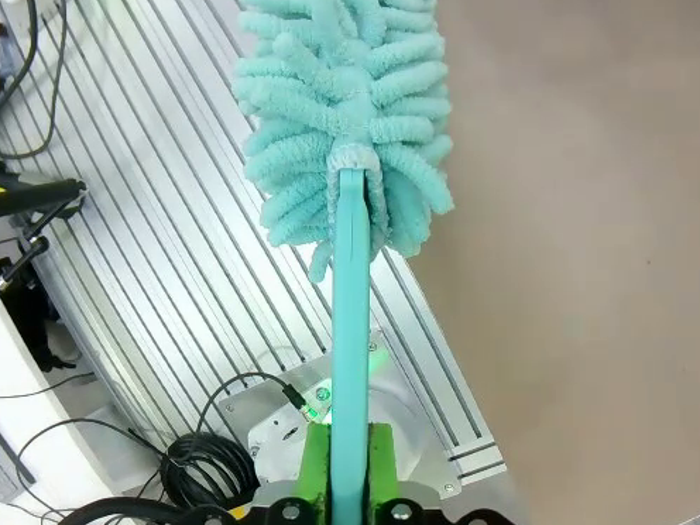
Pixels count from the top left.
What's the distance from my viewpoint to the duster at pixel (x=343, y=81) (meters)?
Close to 0.131 meters.

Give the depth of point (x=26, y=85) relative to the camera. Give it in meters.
Point (x=26, y=85) sits about 0.583 meters away.

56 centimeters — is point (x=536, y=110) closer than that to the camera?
yes

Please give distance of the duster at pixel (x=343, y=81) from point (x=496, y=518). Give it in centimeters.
Just about 11.3 centimeters.

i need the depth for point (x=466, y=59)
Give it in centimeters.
About 35.1 centimeters from the camera.

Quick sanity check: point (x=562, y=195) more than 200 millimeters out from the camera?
yes

